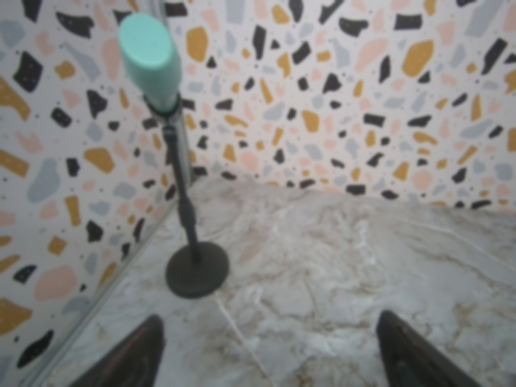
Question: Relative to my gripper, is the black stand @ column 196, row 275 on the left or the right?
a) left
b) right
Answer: a

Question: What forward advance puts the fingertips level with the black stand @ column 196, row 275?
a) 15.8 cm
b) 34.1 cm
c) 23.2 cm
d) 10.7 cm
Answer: c

